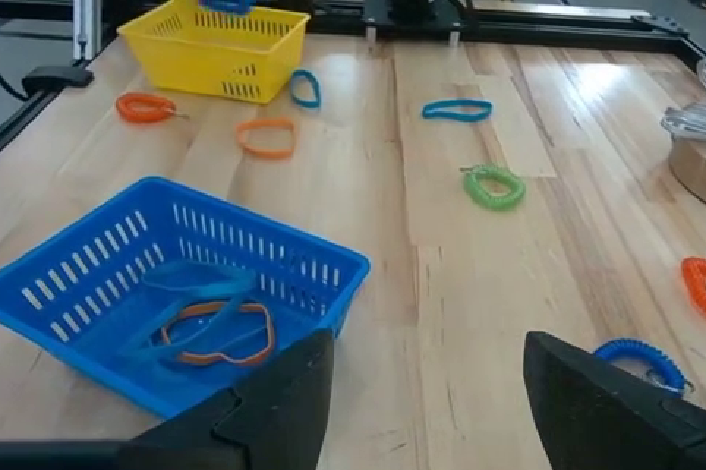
(1) Is the orange coil @ (697, 268) less than 200 millimeters from the gripper's fingertips?
Options: No | Yes
Solution: No
(2) What's the horizontal offset of the blue tray @ (69, 295) from the tool tip in this view?
Options: right by 185 millimeters | left by 185 millimeters
Solution: left by 185 millimeters
